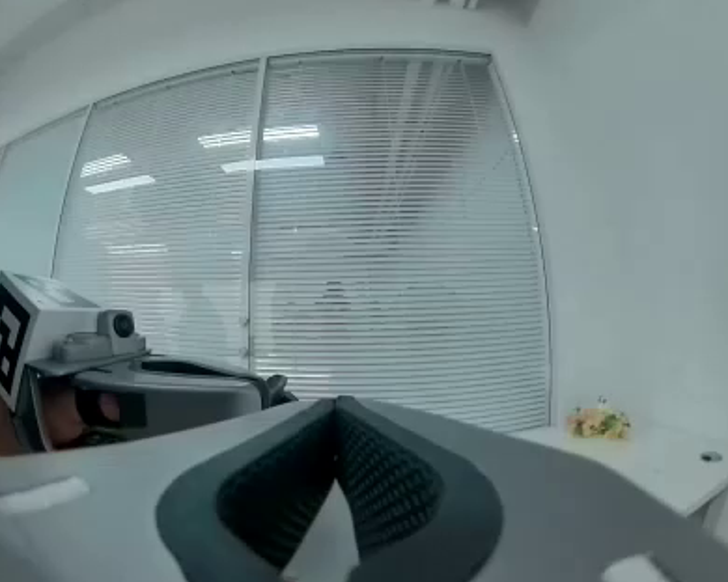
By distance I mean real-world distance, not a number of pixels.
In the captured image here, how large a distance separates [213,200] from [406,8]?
153.1 centimetres

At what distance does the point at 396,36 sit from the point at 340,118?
631mm

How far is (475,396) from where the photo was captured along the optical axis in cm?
98.3

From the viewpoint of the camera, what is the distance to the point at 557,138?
1050 mm

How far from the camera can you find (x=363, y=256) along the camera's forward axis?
40.11 inches

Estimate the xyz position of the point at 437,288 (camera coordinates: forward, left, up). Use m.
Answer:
(1.019, -0.269, 0.008)

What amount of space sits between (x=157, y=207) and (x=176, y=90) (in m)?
0.705

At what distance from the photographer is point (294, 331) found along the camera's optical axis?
0.984 meters

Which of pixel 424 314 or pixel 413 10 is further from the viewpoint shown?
pixel 413 10

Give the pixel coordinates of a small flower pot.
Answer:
[598, 422]

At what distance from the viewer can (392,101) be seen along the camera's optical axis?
1093 millimetres

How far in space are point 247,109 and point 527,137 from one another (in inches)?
50.70

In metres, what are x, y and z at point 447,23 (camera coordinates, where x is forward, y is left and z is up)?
(1.141, -0.506, 1.462)

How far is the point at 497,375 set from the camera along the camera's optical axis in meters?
0.993

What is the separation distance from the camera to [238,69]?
1.076m

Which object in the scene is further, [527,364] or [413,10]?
[413,10]

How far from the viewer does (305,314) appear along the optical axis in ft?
3.253
